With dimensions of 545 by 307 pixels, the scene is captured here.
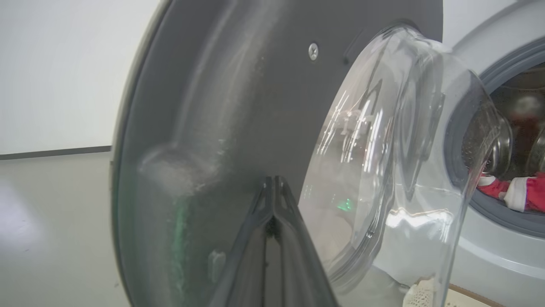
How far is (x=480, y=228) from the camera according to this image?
390mm

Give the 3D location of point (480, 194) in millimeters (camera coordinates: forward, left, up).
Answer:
(390, -413, -94)

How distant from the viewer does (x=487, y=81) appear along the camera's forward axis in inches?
12.30

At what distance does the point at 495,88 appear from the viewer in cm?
30.7

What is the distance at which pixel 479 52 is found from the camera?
12.04 inches

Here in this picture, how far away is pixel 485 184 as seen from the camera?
1.335ft

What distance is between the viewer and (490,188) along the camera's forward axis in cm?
40.1

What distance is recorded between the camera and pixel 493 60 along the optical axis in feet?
0.978

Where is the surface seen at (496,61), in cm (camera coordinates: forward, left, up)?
(29.6, -34.4, 13.2)

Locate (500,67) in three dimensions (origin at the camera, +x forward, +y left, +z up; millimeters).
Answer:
(296, -350, 122)

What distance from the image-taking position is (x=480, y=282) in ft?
1.313

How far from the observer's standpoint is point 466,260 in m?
0.408
